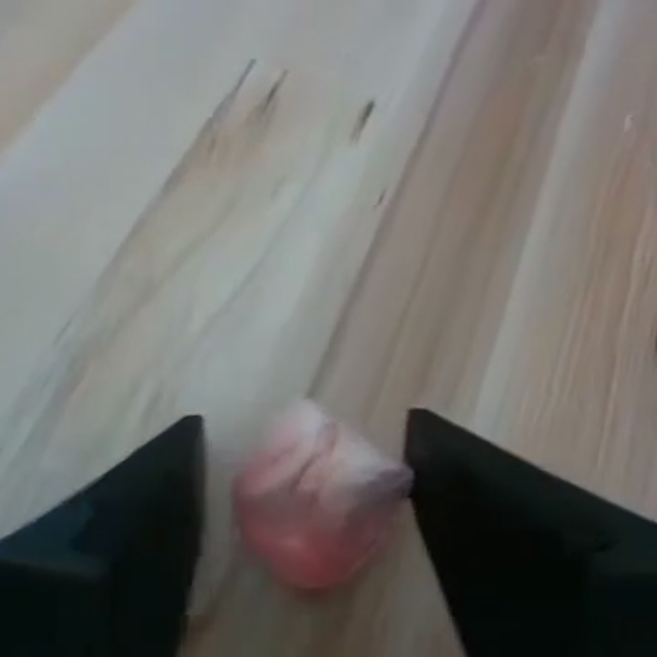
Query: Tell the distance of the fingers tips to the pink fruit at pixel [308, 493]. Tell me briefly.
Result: Something like 1.8 centimeters.
